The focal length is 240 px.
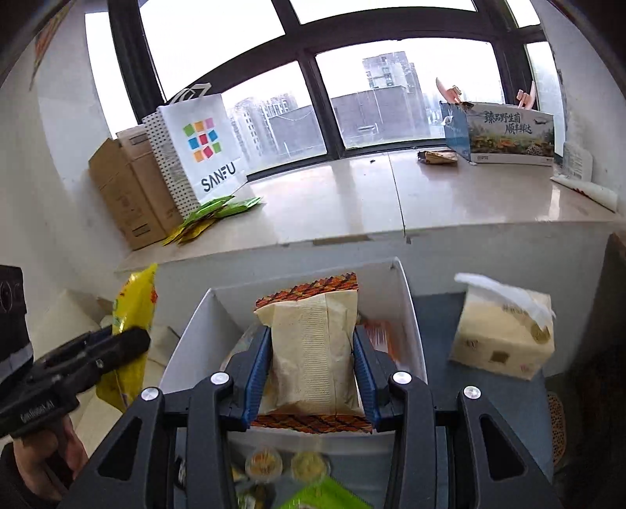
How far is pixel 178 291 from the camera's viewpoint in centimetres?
56.6

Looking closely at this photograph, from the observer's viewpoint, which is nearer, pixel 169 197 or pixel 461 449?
pixel 461 449

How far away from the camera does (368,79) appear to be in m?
0.60

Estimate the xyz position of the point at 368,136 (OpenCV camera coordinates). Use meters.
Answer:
(0.211, -0.473, 0.739)

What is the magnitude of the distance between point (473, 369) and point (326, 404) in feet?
0.88

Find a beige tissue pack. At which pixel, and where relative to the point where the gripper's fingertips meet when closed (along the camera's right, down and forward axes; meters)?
(504,340), offset (0.215, 0.040, 0.062)

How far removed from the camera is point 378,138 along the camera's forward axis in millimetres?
732

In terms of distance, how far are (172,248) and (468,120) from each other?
816mm

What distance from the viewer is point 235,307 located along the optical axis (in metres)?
0.38

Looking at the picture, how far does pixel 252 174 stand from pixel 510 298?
954mm

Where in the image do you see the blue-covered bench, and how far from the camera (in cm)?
(438,336), 30.5 cm

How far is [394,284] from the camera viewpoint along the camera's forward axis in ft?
1.00

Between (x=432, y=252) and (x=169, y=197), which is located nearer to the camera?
(x=432, y=252)

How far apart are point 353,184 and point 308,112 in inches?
17.00

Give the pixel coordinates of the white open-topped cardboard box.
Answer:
(407, 313)

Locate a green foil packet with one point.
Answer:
[324,495]

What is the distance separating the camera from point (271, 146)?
2.786 ft

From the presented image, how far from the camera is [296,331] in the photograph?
0.374 feet

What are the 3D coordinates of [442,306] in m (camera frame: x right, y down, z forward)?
(0.216, 0.058, 0.344)

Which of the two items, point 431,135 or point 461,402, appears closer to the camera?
point 461,402

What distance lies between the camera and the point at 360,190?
1.571 feet
